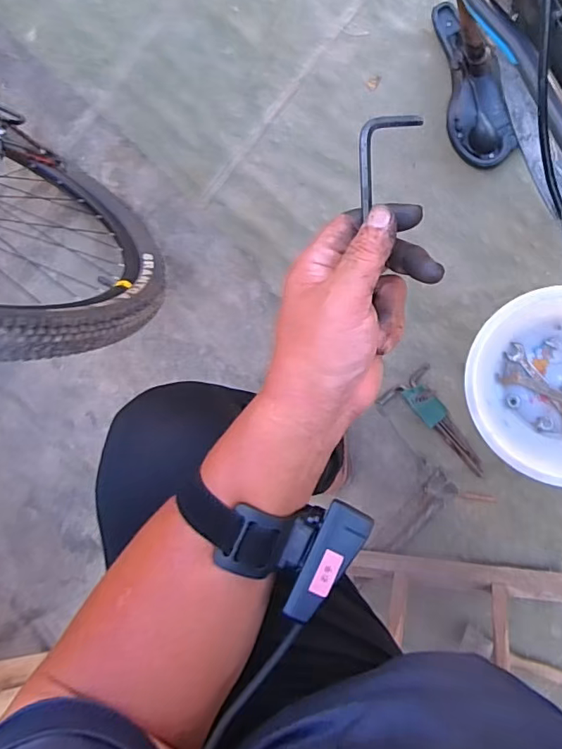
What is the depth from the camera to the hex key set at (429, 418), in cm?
73.9
